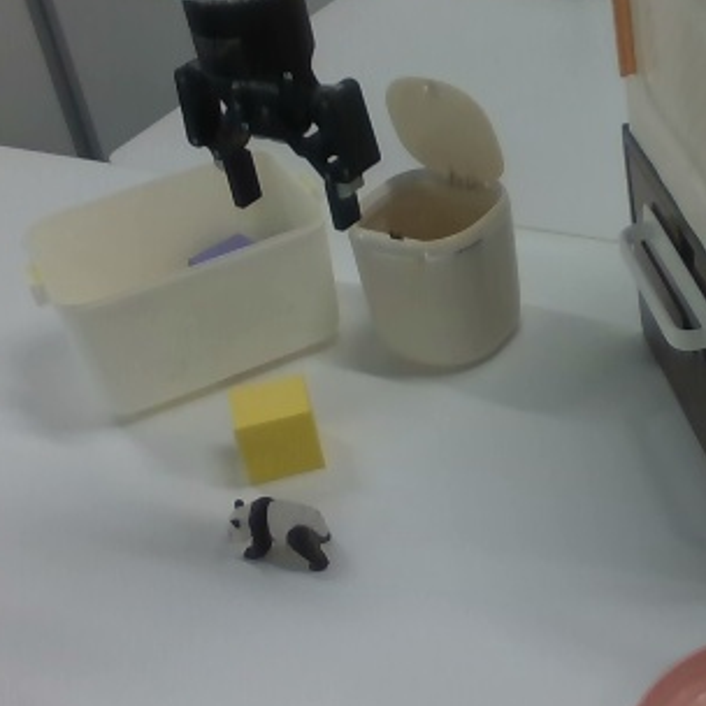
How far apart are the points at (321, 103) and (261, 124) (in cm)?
6.6
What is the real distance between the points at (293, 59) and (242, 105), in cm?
5.6
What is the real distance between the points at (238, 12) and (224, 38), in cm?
1.9
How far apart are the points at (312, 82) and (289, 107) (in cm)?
2.2
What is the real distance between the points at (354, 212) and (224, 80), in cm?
12.1
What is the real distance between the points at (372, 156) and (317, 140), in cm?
3.8
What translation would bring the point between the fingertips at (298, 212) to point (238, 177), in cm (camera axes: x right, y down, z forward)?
-4.3, -2.5, 0.6
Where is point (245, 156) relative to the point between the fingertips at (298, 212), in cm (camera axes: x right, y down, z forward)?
-3.8, -3.9, 0.8
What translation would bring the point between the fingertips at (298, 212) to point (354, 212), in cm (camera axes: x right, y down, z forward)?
4.3, 0.2, -3.5
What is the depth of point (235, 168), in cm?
97.2
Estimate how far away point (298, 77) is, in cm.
88.8
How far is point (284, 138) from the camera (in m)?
0.909
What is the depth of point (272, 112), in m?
0.900
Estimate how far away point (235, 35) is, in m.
0.861
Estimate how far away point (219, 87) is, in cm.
92.8
